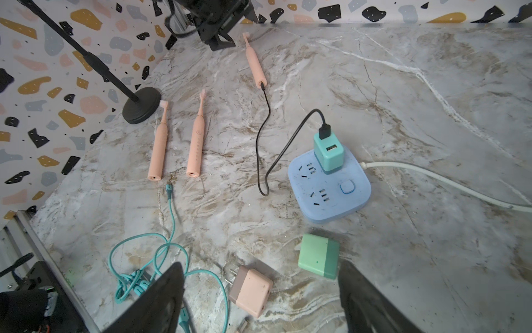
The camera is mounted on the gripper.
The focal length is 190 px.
Would the left-right distance between the blue power strip and the pink adapter at (x=250, y=291) start shrinking if the blue power strip rolled toward the left of the picture?
yes
If you traced a finger across the picture starting from its right side, would it hit the pink adapter at (x=250, y=291) after the blue power strip?
yes
To push the black microphone stand at (x=141, y=105) out of the shot without it ever being centred, should the camera turn left or right?
right
